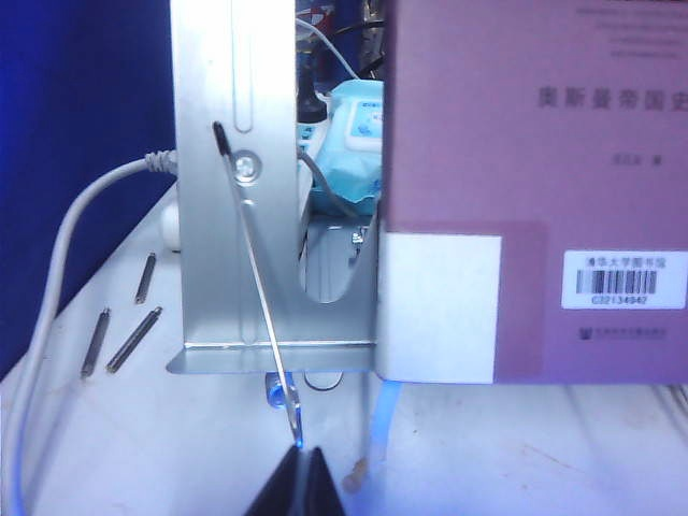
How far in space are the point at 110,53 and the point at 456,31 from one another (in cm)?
28.7

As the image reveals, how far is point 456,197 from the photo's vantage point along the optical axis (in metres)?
0.13

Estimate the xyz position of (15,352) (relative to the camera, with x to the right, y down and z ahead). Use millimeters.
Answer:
(-178, 49, 259)

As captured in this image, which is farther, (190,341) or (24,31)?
(24,31)

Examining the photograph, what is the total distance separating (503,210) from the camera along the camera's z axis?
0.14 m

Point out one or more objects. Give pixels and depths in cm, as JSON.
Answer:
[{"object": "metal bookstand", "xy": [232, 215], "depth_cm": 15.4}]

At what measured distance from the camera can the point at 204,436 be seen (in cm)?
22.6

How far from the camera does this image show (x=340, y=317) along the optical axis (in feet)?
0.54

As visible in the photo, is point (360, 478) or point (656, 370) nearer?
point (656, 370)

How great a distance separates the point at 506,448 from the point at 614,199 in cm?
13.4

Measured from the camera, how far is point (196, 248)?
15.4 cm

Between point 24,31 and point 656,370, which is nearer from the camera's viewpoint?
point 656,370

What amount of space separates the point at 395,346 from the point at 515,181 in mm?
58

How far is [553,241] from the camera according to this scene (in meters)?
0.14

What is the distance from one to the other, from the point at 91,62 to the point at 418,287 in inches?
11.06

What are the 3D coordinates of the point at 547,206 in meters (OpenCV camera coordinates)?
(0.054, -0.015, 0.136)

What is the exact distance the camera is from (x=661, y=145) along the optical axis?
136 mm

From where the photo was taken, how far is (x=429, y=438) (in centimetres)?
22.7
